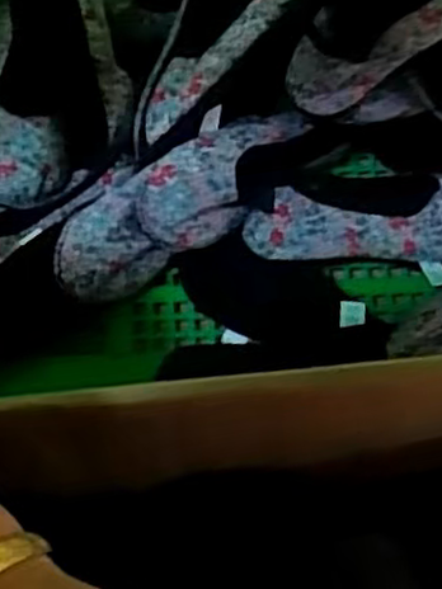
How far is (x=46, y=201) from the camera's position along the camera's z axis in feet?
2.555

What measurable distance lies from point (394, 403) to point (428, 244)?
288 mm

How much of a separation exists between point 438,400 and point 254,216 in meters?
0.269

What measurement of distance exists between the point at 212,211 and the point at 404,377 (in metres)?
0.275

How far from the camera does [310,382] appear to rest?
49.9 centimetres

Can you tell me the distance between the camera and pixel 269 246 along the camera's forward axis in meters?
0.750

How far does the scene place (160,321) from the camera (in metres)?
0.794

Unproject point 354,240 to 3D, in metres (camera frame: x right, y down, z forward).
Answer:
(0.112, -0.045, 0.762)

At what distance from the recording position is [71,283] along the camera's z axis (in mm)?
726

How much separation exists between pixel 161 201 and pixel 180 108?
0.082 meters

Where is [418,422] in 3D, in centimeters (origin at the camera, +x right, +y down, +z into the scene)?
(11.8, 7.5, 55.2)

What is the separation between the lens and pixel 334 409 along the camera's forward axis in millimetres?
521

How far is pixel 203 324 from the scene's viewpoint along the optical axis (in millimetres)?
795

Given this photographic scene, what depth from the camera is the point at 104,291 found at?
0.737 metres

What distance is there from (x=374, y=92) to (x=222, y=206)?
15.6 centimetres

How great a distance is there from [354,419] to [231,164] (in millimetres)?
269

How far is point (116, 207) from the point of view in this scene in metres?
0.721

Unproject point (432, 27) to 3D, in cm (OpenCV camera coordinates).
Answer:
(16.6, -21.0, 70.1)
